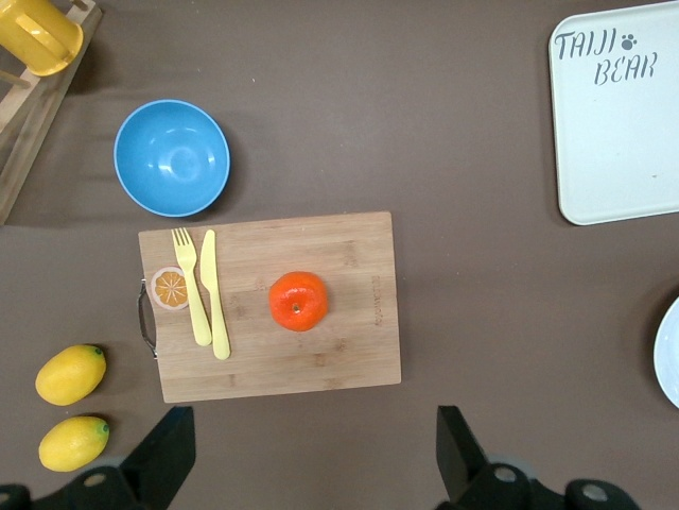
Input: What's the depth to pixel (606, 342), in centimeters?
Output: 58.3cm
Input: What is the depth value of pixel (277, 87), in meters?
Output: 0.523m
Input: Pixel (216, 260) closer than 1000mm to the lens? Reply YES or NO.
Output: YES
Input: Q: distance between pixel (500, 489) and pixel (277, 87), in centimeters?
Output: 52.0cm
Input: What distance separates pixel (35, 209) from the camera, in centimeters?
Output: 53.4cm
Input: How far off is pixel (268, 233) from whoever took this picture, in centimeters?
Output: 53.5cm
